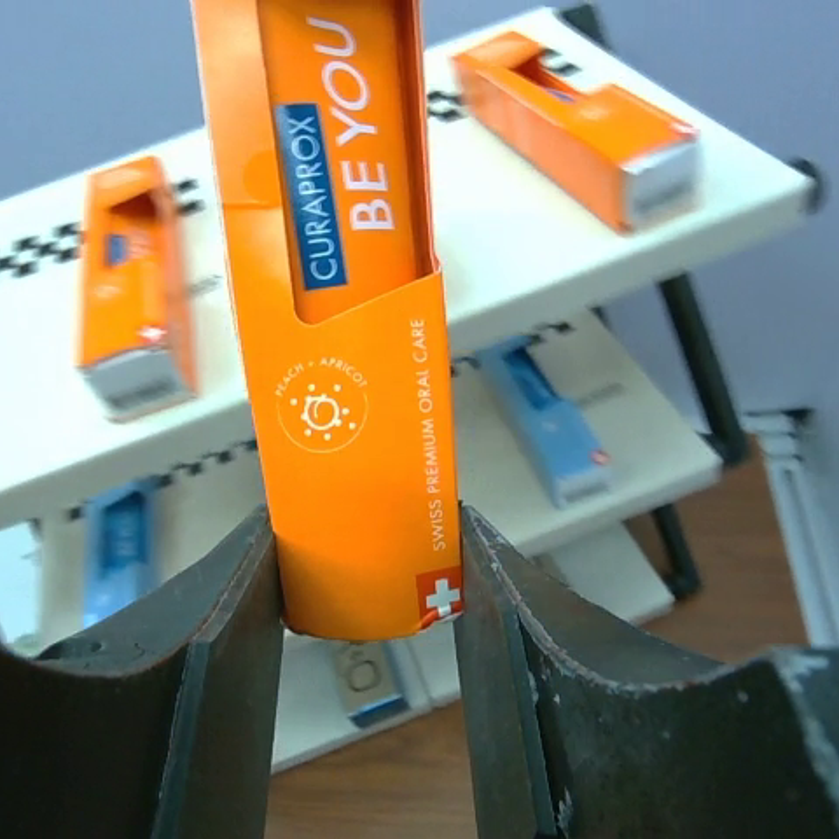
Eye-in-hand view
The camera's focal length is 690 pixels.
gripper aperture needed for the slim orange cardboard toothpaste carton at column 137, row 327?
Just about 4.6 centimetres.

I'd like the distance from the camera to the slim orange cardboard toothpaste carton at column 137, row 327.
Maybe 26.1 centimetres.

